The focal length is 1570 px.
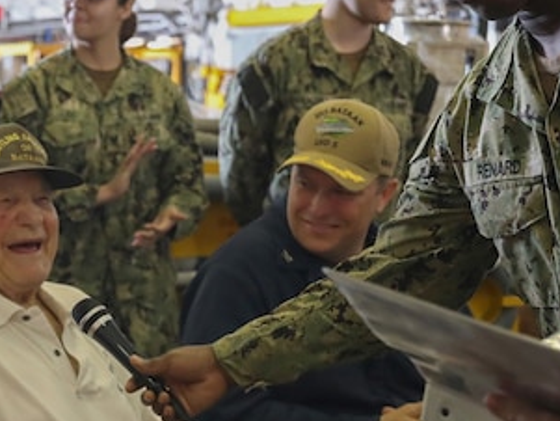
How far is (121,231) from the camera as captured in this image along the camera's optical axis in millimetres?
4666

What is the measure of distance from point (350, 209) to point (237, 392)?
47 cm

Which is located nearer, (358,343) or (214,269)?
(358,343)

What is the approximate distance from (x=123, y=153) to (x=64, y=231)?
0.97 feet

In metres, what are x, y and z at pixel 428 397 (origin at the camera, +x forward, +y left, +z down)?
(1.63, -0.15, 0.19)

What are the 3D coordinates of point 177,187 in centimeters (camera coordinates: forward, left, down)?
(481, 31, -7)

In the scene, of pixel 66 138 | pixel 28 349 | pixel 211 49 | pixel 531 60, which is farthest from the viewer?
pixel 211 49

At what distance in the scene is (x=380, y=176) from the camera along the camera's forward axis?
331 cm

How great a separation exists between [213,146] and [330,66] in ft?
6.03

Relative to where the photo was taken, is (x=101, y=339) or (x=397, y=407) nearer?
(x=101, y=339)

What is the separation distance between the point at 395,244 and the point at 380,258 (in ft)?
0.10

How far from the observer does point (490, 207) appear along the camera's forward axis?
2192 millimetres

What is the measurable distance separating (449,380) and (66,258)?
316cm

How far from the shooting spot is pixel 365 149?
3.27 meters

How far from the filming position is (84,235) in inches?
183

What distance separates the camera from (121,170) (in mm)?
4667

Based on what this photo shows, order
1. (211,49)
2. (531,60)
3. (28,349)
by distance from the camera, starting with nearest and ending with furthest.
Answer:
1. (531,60)
2. (28,349)
3. (211,49)

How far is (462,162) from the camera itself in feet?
7.46

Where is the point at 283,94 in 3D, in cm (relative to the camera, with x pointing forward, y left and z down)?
(470, -1, -35)

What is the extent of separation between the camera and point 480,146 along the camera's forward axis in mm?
2214

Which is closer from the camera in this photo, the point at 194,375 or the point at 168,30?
the point at 194,375

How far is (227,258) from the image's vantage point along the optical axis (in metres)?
3.23

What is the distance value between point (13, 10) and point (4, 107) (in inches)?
652
